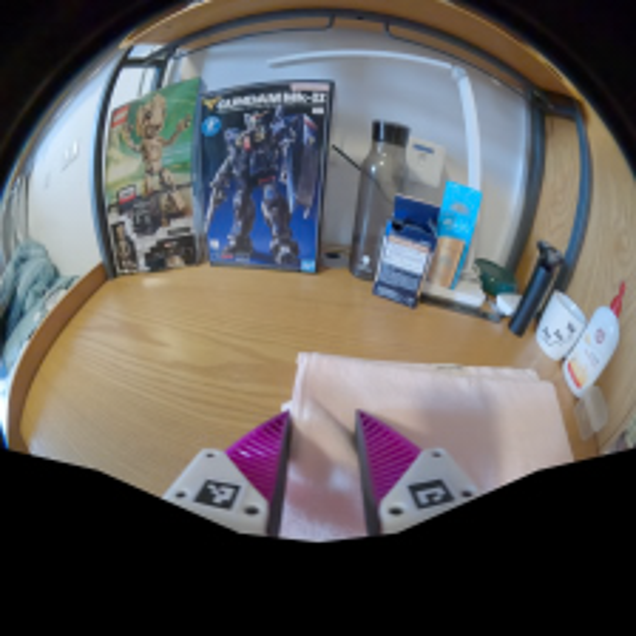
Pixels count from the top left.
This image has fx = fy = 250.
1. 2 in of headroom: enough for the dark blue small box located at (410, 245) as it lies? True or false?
false
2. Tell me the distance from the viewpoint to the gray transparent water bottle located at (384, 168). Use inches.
11.6 in
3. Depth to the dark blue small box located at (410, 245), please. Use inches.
11.7 in
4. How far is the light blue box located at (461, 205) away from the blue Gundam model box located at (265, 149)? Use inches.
11.0 in
